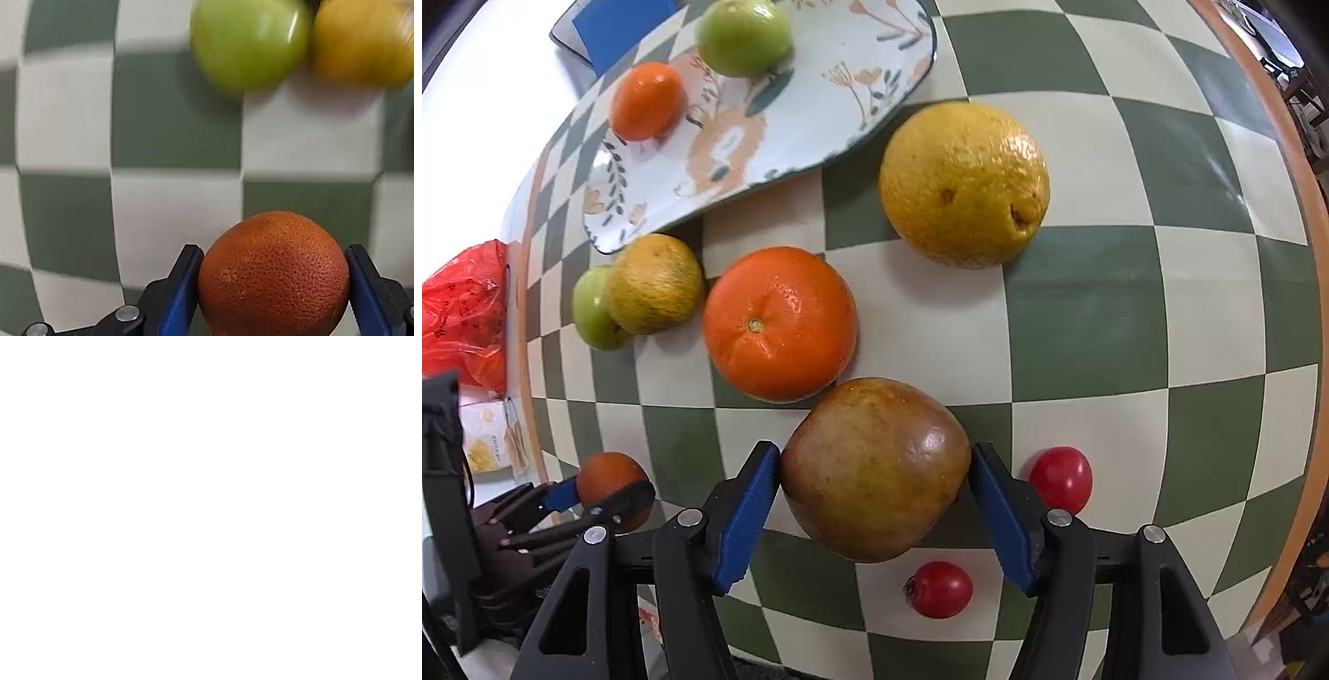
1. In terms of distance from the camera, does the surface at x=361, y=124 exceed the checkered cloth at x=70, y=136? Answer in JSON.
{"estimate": false}
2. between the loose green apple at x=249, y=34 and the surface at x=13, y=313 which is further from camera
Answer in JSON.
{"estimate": "surface at x=13, y=313"}
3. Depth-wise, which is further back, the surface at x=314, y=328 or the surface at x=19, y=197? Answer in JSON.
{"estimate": "surface at x=19, y=197"}
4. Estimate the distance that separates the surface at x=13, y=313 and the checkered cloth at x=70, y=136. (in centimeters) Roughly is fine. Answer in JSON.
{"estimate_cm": 17}
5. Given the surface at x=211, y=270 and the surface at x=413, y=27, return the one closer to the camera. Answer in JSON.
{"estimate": "surface at x=211, y=270"}
